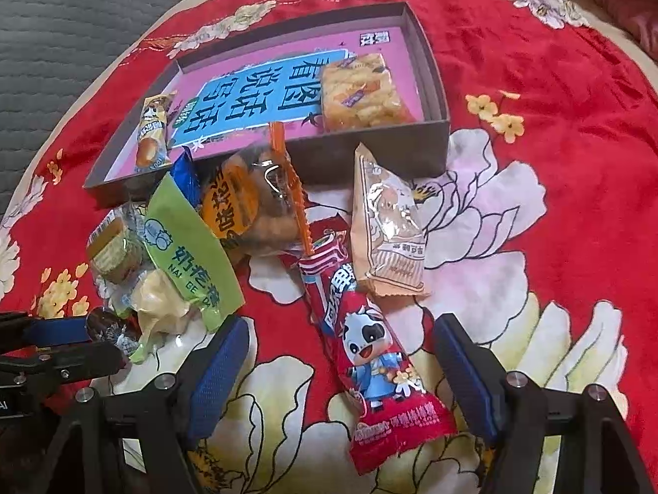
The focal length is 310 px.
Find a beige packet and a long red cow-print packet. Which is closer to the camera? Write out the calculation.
Beige packet: at (390, 228), depth ≈ 13.4 cm
Long red cow-print packet: at (371, 342), depth ≈ 10.6 cm
Compare the depths: 10.6 < 13.4
Answer: long red cow-print packet
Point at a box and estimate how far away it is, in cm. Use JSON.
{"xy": [379, 151], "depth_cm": 15.8}
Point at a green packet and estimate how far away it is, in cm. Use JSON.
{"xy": [188, 258], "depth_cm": 14.0}
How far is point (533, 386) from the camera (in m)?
0.066
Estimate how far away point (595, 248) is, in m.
0.114
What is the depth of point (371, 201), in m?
0.139
